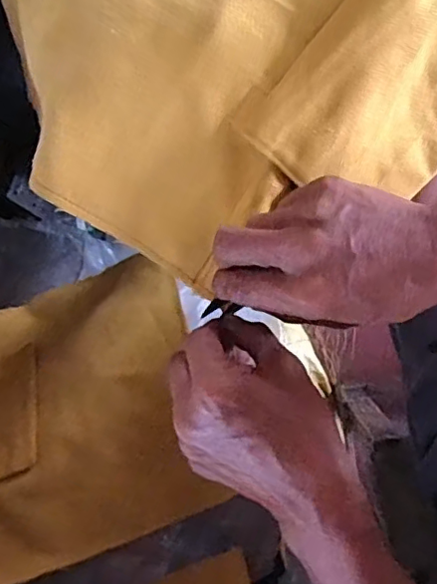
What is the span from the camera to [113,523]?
61.7 cm

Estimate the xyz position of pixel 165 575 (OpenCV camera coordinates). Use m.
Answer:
(-0.049, 0.287, 0.640)

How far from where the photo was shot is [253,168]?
0.356 m

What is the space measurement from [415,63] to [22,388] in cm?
56.7

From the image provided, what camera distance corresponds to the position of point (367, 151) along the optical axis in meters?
0.359

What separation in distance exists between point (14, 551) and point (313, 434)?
0.446 m

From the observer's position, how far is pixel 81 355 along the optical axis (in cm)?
71.8

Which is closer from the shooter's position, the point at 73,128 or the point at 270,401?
the point at 270,401

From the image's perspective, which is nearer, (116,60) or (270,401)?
(270,401)

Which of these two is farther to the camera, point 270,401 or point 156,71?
point 156,71

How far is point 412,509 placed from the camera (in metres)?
0.571

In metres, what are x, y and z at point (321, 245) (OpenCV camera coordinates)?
(0.052, -0.024, 0.283)

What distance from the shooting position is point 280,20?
0.346 meters

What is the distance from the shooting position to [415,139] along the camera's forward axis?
0.369 metres

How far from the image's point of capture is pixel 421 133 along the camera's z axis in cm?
36.8

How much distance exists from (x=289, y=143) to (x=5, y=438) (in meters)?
0.498

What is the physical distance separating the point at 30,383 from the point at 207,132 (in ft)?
1.506

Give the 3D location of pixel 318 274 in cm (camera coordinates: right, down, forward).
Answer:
(5.0, -1.0, 28.2)

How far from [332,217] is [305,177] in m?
0.069

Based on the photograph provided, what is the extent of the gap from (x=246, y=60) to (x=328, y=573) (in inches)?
11.46

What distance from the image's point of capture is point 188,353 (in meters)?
0.343
